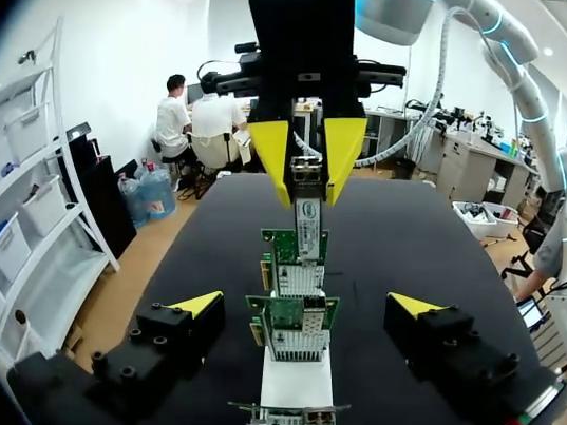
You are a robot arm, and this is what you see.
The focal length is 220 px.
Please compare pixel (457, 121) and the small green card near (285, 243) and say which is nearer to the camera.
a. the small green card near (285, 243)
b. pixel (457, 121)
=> a
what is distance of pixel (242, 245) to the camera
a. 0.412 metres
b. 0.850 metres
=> a
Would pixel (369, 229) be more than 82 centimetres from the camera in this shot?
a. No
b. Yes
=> a
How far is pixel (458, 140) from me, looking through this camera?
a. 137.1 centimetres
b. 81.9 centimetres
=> a
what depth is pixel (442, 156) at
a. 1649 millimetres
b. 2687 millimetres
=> a
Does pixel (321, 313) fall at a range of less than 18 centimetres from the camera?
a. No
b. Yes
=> b
